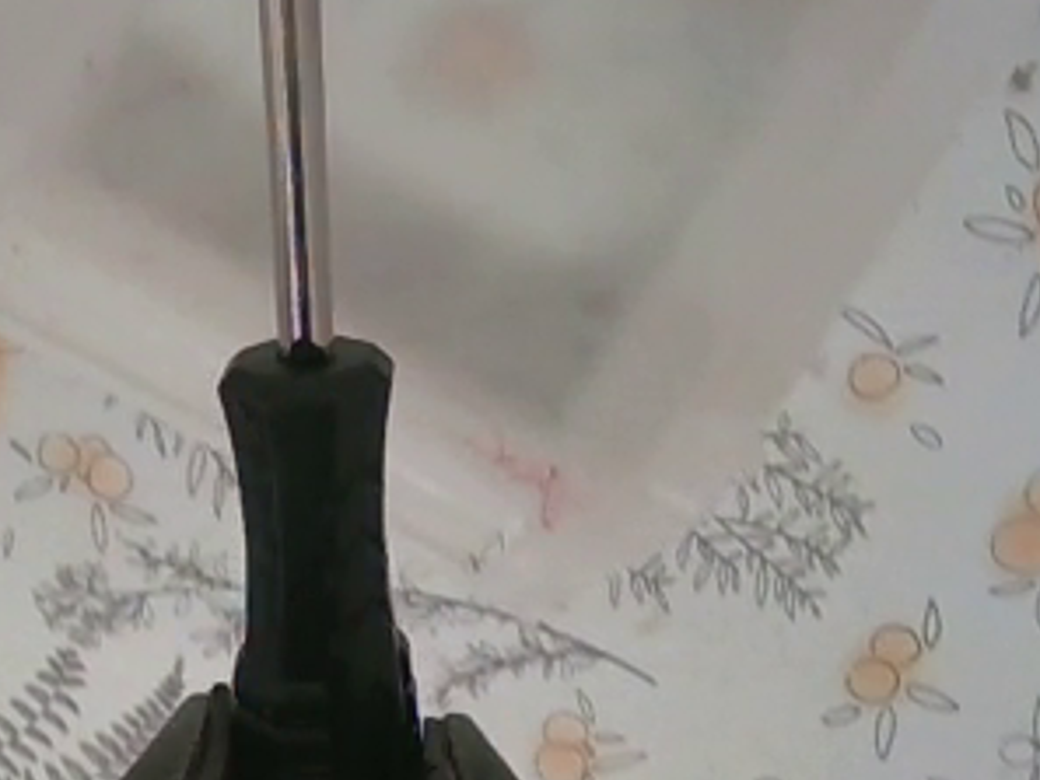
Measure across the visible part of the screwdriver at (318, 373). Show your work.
Real size ≈ 1.5 cm
Endpoints: (225, 377), (389, 370)
Size in pixels = √((389 − 225)² + (377 − 370)²) = 164 px
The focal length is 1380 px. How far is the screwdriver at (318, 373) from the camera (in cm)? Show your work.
Distance from the camera = focal length × real size / size in pixels = 1380 × 1.5 / 164 = 12.6 cm
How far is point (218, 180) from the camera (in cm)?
24.4
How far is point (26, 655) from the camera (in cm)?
28.1
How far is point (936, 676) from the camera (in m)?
0.26
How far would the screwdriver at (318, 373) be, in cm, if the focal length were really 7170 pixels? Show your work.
Distance from the camera = focal length × real size / size in pixels = 7170 × 1.5 / 164 = 65.6 cm
